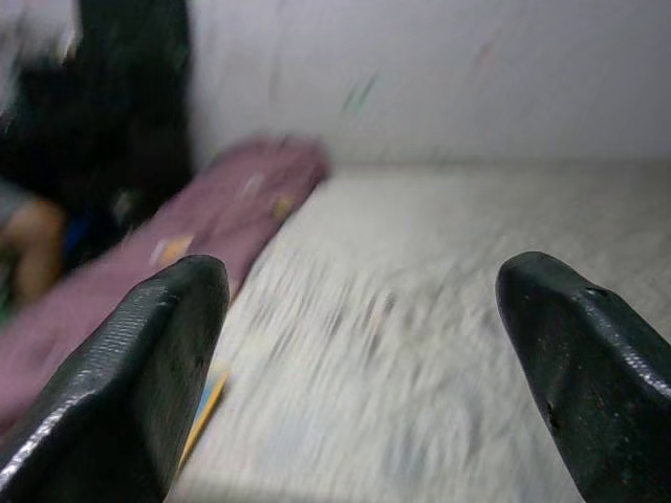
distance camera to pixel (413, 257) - 93.3 centimeters
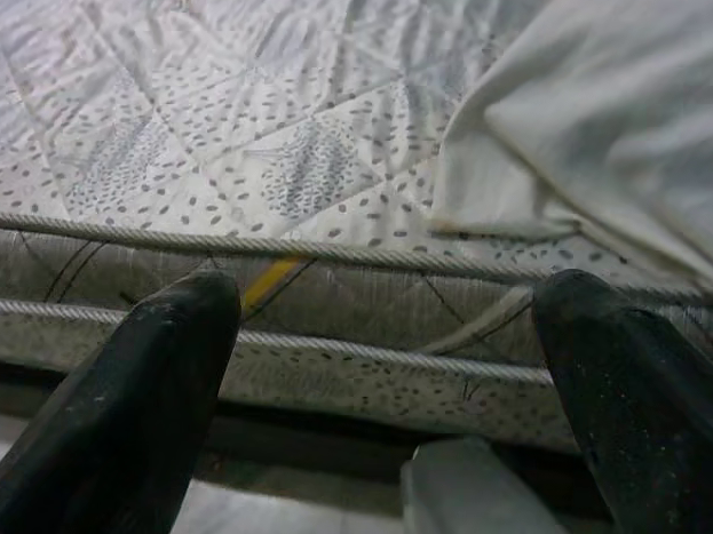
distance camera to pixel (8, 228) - 33.0 centimeters
